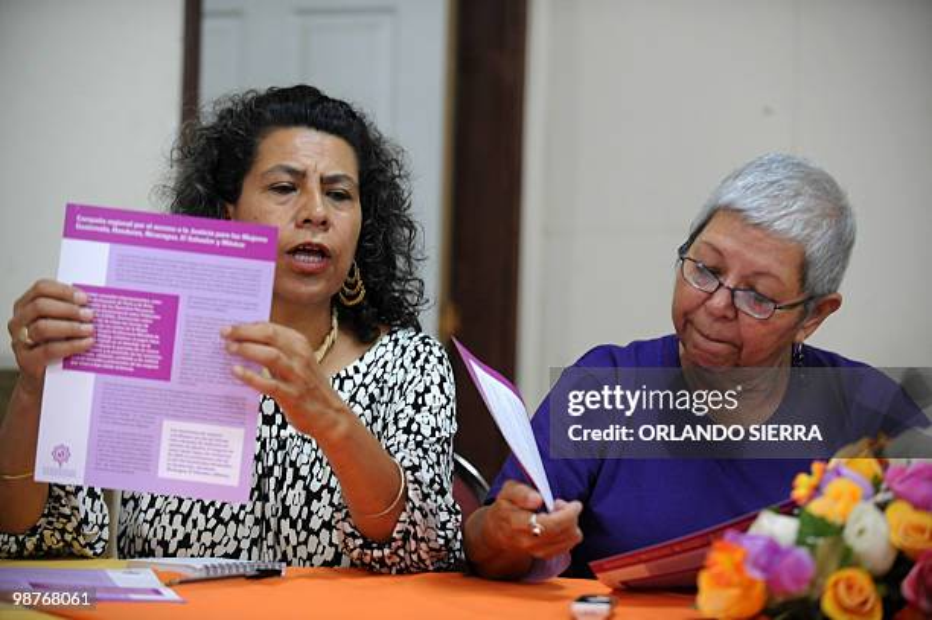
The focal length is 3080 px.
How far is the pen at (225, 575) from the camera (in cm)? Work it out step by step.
Opposite edges: (171, 579), (283, 571)
True size across the line of sight ~ 12.5 cm
Size in pixels = sqrt((283 - 171)**2 + (579 - 571)**2) = 112 px
Depth = focal length * true size / size in pixels = 3080 * 12.5 / 112 = 343.8 cm
